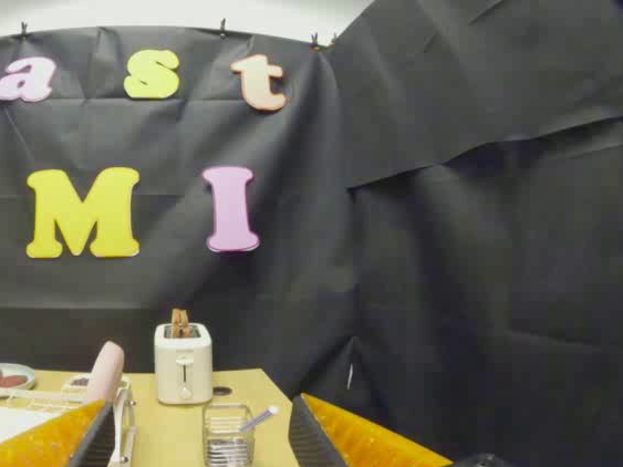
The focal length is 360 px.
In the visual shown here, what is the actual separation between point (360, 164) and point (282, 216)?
330 mm

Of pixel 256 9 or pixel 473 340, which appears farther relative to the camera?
pixel 256 9

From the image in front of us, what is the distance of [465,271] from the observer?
0.779m

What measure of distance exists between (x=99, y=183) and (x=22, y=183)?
247 mm

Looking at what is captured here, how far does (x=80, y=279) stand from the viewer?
0.838 m

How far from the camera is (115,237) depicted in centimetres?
90.5

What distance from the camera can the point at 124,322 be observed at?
877 mm

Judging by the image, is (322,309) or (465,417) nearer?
(465,417)

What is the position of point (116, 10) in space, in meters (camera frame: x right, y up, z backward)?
(-0.651, 1.060, -0.986)

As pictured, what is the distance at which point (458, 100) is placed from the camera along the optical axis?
75.7 cm

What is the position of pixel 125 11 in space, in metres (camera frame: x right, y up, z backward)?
(-0.618, 1.049, -1.002)

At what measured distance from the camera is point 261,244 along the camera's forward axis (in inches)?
43.14

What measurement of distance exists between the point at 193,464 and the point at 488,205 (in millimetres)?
795

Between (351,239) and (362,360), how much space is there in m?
0.453

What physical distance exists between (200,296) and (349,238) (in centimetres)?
52.9

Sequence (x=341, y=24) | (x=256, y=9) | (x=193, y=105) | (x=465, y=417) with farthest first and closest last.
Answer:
1. (x=341, y=24)
2. (x=256, y=9)
3. (x=193, y=105)
4. (x=465, y=417)

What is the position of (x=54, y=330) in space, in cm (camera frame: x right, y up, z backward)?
(-70.8, -31.1, -77.6)

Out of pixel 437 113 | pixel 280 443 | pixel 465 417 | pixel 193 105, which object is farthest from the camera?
pixel 193 105

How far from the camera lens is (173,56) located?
106.2 cm

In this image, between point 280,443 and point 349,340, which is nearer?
point 280,443

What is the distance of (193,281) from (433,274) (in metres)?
0.671

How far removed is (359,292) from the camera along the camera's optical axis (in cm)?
116.4

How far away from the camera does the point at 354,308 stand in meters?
1.165
